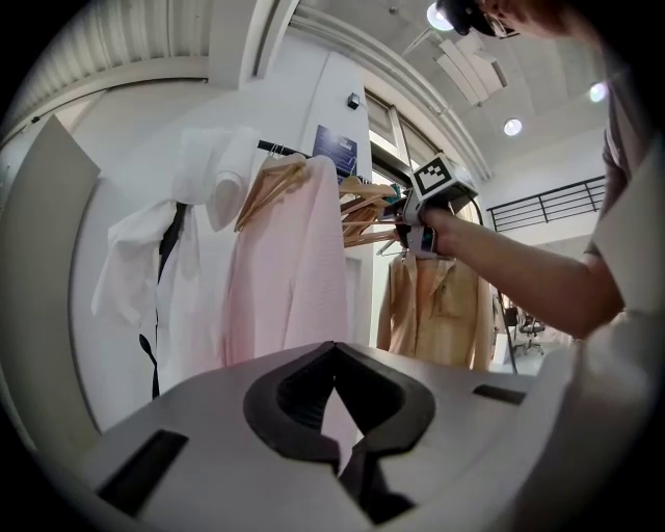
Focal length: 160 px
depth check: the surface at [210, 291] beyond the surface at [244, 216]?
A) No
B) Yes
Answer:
B
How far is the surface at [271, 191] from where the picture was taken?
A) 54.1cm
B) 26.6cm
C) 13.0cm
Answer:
B
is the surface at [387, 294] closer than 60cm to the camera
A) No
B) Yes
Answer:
A
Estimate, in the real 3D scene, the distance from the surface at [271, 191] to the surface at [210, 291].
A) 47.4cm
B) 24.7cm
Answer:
A
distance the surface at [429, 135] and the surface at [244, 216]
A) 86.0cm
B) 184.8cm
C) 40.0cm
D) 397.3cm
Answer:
D
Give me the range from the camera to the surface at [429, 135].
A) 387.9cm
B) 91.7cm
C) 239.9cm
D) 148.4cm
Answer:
C
